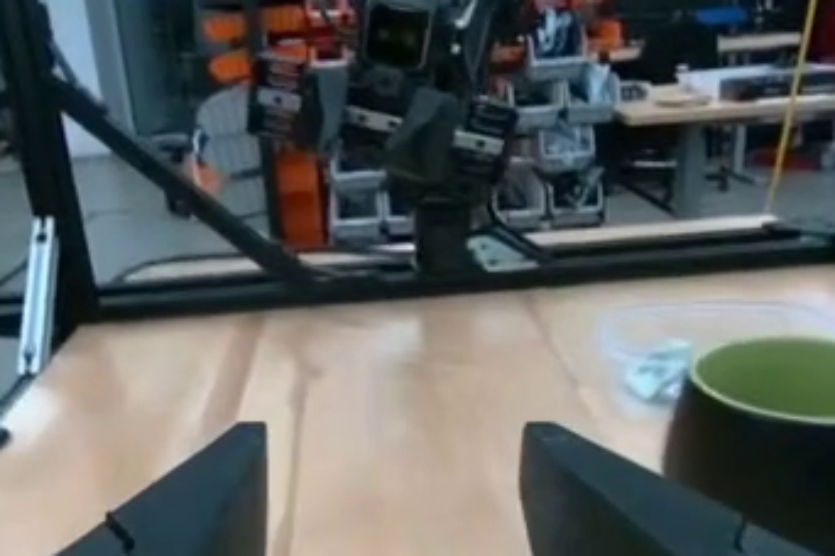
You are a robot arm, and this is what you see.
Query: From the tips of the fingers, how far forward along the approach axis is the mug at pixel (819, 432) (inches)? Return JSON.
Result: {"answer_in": 5.8}
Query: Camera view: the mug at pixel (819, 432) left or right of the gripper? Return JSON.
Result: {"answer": "right"}
